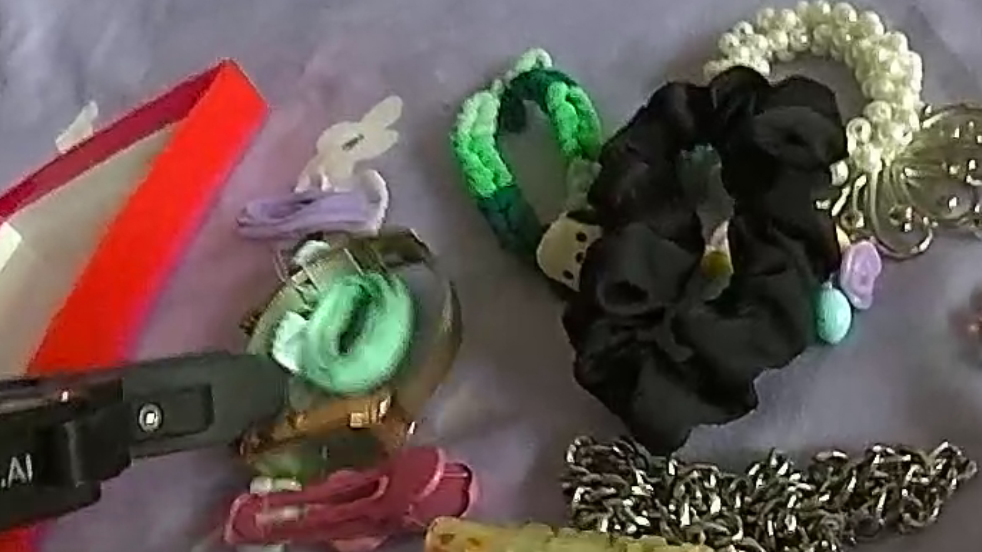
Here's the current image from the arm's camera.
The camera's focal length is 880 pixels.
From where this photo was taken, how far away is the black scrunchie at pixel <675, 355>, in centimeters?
Approximately 16 centimeters.
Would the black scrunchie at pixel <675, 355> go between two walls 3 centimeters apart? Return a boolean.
False
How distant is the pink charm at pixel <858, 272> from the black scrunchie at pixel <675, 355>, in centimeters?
Roughly 4 centimeters in a straight line.
